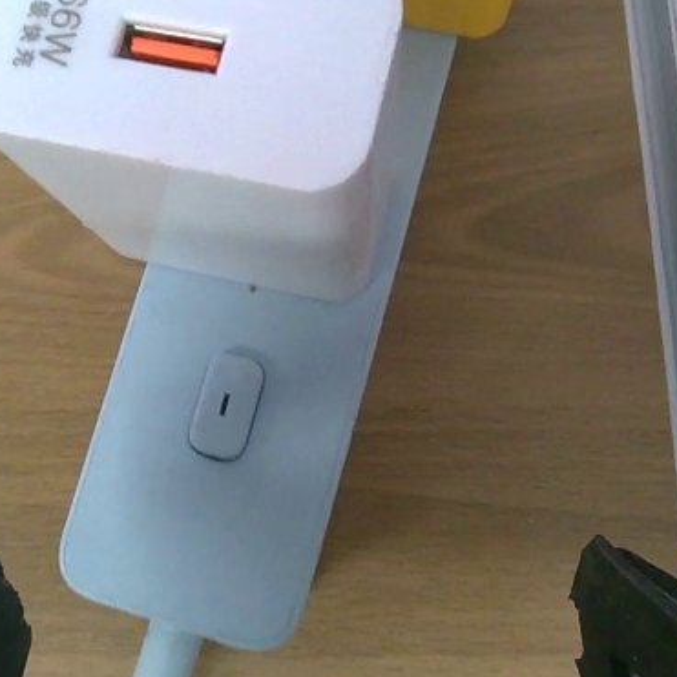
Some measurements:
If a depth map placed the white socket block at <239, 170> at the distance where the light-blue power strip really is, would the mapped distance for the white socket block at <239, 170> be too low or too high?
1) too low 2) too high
2) too high
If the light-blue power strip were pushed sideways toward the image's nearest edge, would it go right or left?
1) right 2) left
2) left
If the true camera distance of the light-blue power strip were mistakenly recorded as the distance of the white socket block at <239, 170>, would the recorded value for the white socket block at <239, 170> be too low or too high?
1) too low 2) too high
2) too high
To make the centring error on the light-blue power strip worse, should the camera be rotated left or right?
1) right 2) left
1) right
